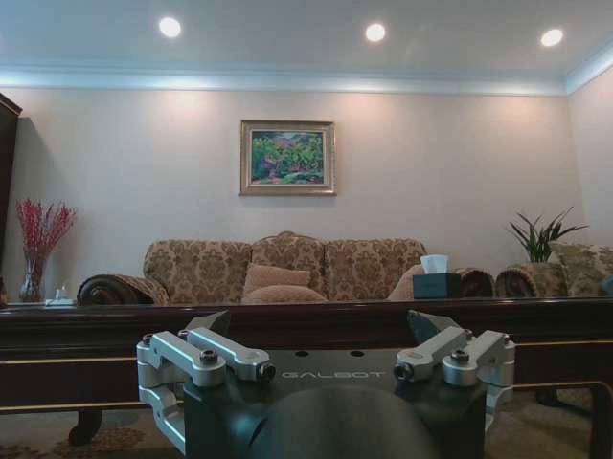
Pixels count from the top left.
> Work out how far pixel (291, 131) is from the camera's viewpoint. I need it in m.
3.23
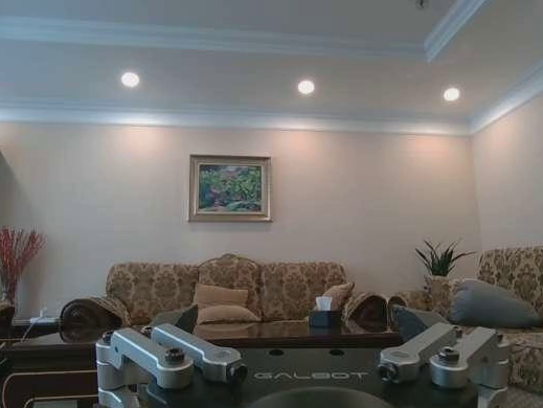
> Work out how far pixel (95, 182) is from the camera's viewpoint. I need it in m.
3.90
